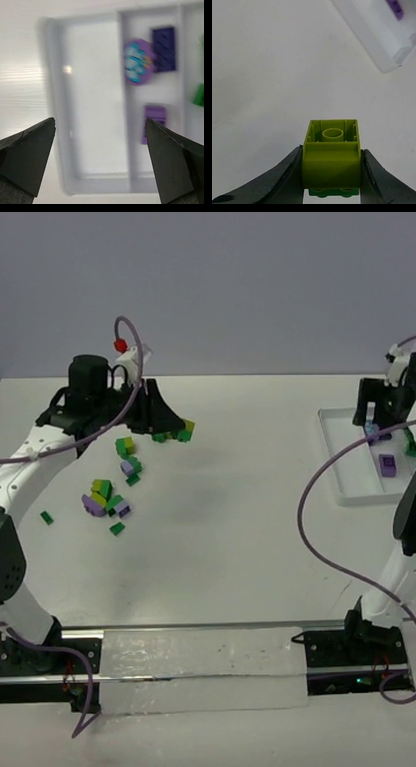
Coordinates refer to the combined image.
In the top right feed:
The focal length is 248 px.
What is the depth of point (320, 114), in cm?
42.9
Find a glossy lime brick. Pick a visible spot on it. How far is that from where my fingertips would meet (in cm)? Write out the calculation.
Where the fingertips would meet: pixel (332, 152), depth ~ 14.9 cm
Glossy lime brick: pixel (331, 153), depth ~ 13.3 cm
Ahead = object depth - fingertip depth = 13.3 - 14.9 = -1.6 cm
Right of the fingertips ~ 0.0 cm
Down from the fingertips ~ -0.1 cm
Total distance = sqrt(ahead**2 + right**2 + down**2) = sqrt((-1.6)**2 + 0.0**2 + (-0.1)**2) = 1.6 cm
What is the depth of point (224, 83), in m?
0.340
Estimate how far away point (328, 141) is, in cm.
14.7
